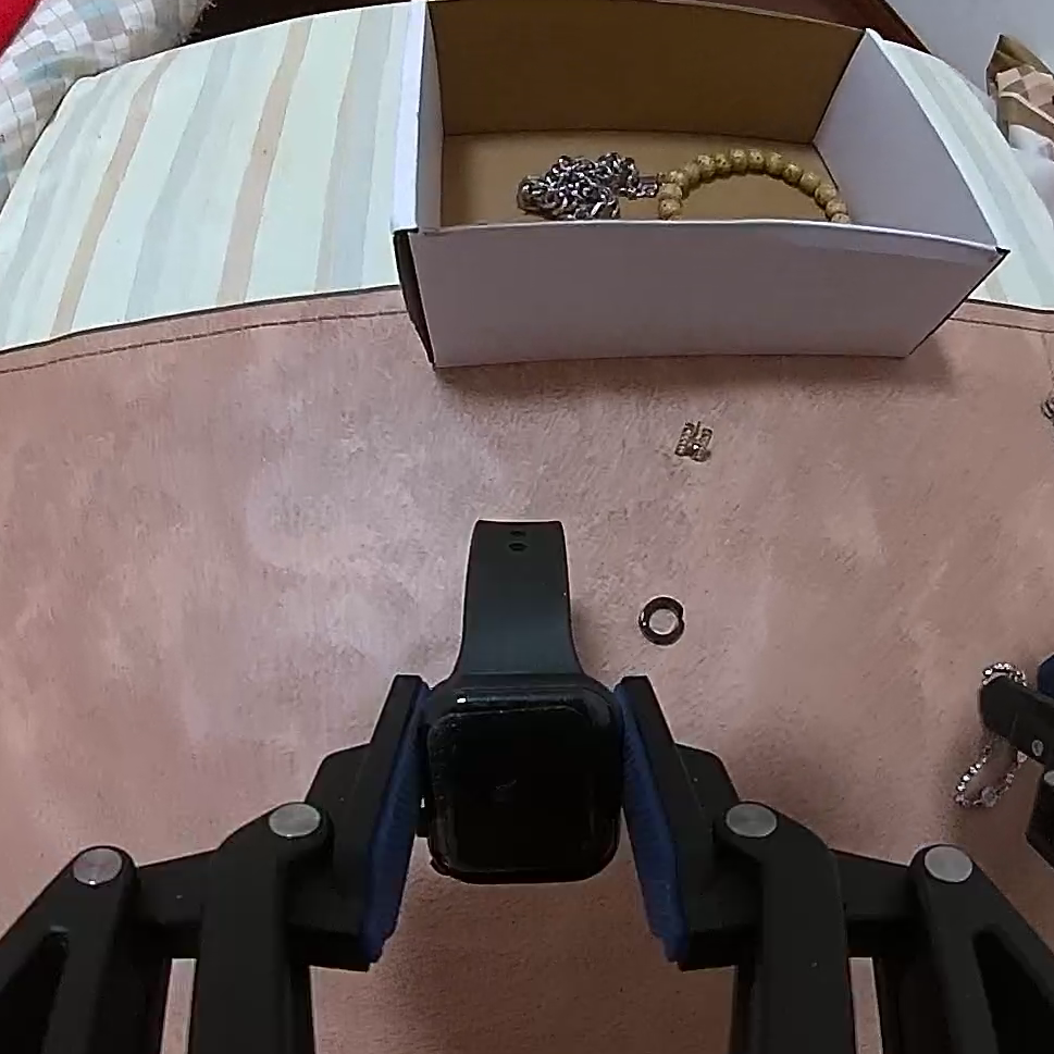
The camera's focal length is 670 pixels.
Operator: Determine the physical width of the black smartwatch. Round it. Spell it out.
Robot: three centimetres
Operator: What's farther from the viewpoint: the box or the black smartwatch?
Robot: the box
